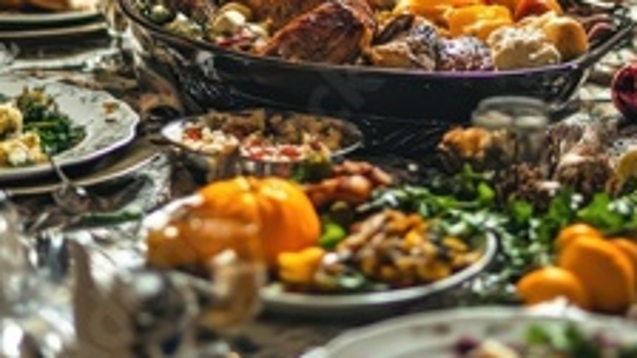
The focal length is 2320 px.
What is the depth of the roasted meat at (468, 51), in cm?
202.9
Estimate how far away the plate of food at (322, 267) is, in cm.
163.8
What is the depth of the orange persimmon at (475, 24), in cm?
216.4
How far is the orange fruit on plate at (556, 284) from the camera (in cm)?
160.4
